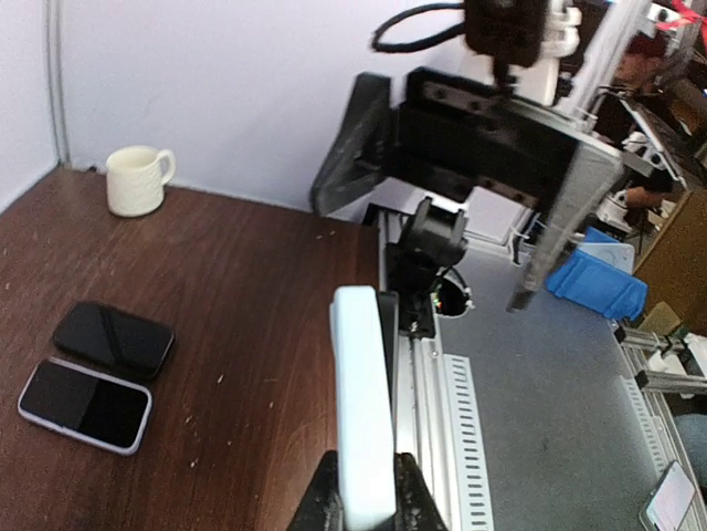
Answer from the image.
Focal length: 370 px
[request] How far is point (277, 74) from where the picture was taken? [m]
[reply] 0.558 metres.
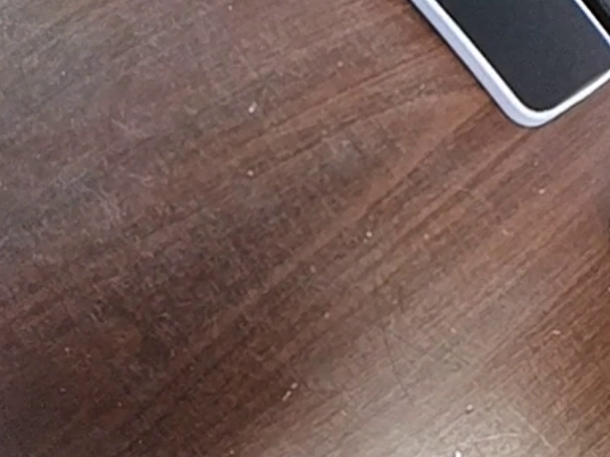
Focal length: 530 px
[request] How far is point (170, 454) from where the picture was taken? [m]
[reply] 0.184 metres.
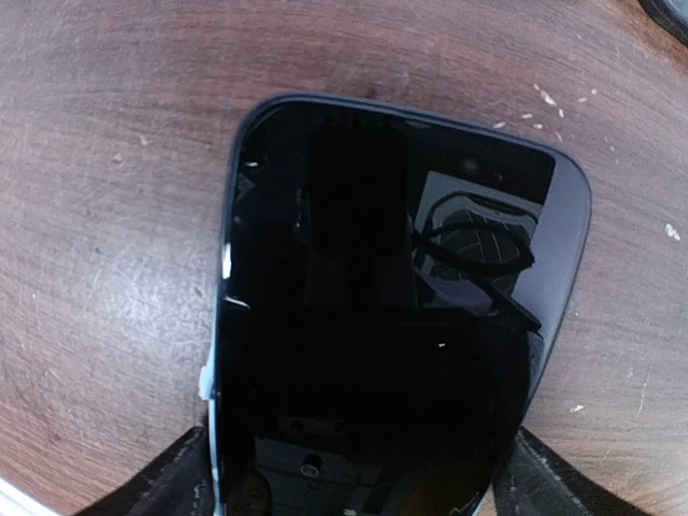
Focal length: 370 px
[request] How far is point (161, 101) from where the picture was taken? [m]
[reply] 0.078 metres.
